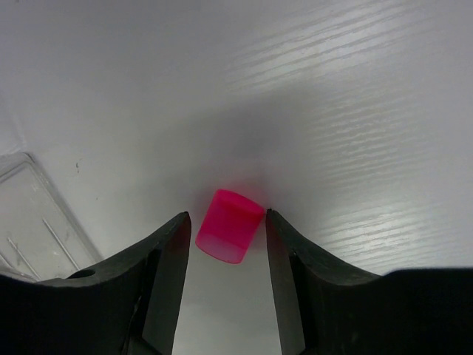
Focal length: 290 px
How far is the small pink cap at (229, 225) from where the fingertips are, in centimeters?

0.4 cm

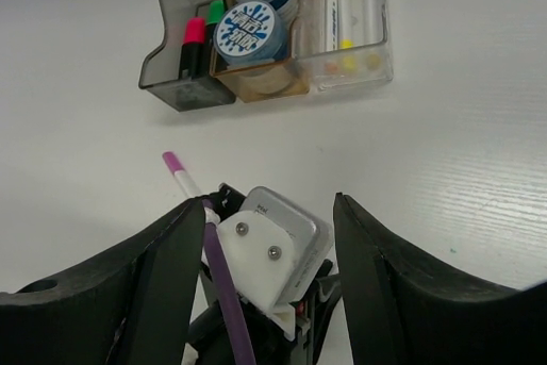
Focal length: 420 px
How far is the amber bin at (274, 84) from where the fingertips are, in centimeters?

26.6 cm

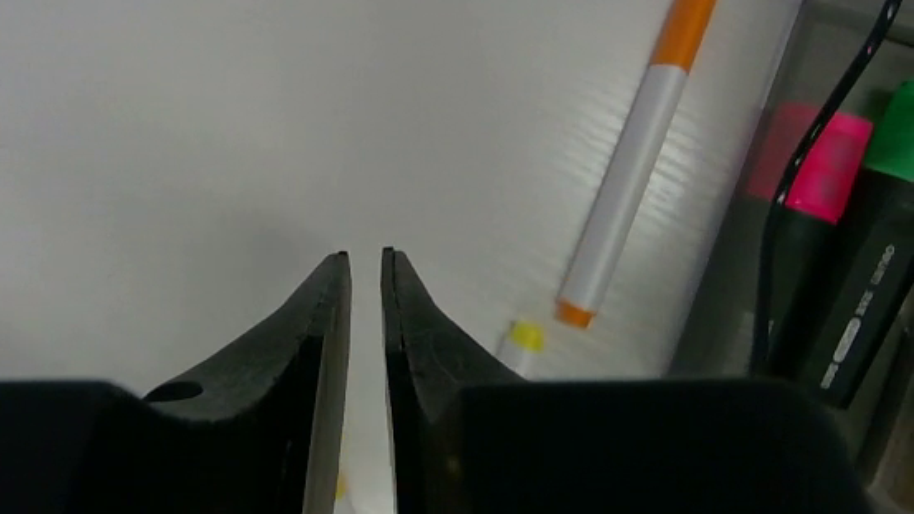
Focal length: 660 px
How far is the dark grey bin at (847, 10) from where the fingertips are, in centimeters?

16.5 cm

